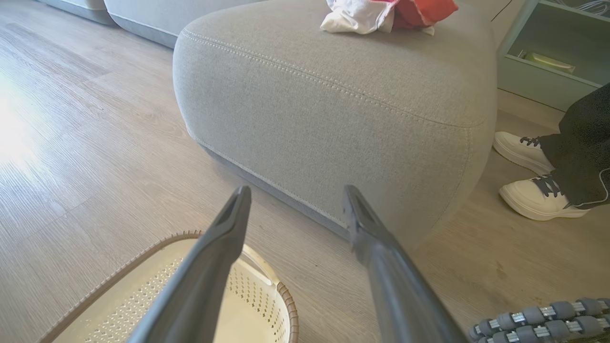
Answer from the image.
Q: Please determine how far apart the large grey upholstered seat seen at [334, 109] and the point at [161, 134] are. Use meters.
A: ~0.605 metres
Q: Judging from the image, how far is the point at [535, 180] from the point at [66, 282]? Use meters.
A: ~1.096 metres
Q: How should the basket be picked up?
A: Grip it gently by its rim.
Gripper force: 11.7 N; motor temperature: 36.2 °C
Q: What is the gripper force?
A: The gripper force is 11.7 N.
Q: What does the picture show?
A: A gripper is above a wooden floor with a cream basket, beside a grey upholstered seat with red and white cloth on it, while a person in dark trousers and sneakers is at the right.
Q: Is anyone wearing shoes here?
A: Yes, a person at the right.
